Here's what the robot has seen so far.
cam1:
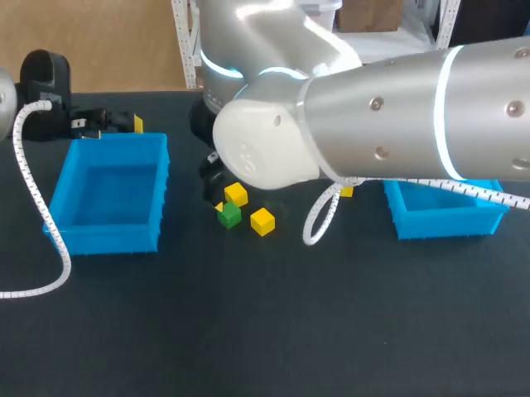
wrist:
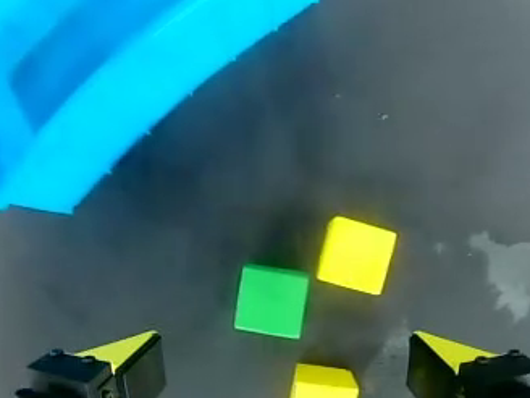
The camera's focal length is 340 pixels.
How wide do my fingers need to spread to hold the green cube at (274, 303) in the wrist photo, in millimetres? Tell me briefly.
Measured across, the green cube at (274, 303) in the wrist photo comes to 31 millimetres.
